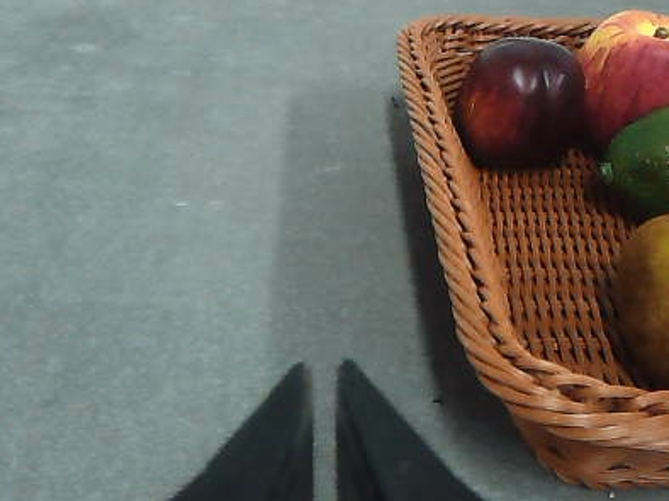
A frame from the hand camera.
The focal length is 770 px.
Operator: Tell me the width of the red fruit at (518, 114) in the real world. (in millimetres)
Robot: 61 millimetres
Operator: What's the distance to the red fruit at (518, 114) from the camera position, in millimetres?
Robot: 367 millimetres
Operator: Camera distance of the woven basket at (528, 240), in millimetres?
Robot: 344 millimetres
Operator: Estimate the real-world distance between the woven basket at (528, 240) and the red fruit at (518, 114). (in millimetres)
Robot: 63 millimetres
